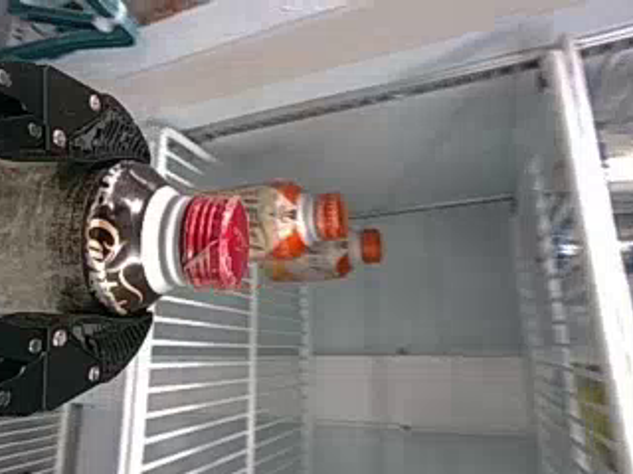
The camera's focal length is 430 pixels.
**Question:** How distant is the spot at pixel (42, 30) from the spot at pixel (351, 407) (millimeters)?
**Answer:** Around 524 mm, point to point.

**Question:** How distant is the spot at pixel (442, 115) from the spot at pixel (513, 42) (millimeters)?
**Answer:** Around 84 mm, point to point.

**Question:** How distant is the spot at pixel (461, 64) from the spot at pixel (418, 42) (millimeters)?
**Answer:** Around 40 mm, point to point.

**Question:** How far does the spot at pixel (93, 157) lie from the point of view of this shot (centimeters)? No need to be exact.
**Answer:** I'd estimate 14 cm.

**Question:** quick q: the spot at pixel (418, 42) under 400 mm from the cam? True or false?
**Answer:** True

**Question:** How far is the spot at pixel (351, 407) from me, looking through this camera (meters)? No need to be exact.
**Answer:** The depth is 0.57 m.

